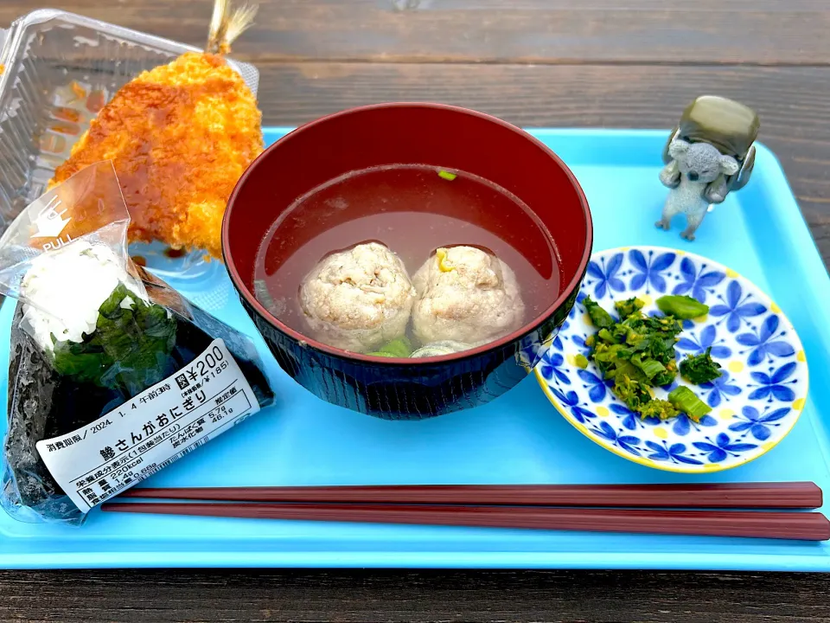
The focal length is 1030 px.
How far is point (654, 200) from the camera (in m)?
0.415
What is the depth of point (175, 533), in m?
0.325
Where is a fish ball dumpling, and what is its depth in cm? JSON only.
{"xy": [358, 298], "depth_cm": 32.3}
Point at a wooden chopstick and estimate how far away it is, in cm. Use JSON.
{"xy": [513, 492], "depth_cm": 32.5}
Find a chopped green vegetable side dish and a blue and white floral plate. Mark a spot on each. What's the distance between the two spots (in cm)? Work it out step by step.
Chopped green vegetable side dish: at (648, 355), depth: about 34.7 cm
Blue and white floral plate: at (733, 345), depth: about 36.0 cm
Offset in the image plane: about 3.3 cm
Depth offset = 36.0 - 34.7 = 1.3 cm
Total distance = sqrt(offset in the image plane^2 + depth offset^2) = sqrt(3.3^2 + 1.3^2) = 3.5 cm
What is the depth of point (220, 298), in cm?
38.7
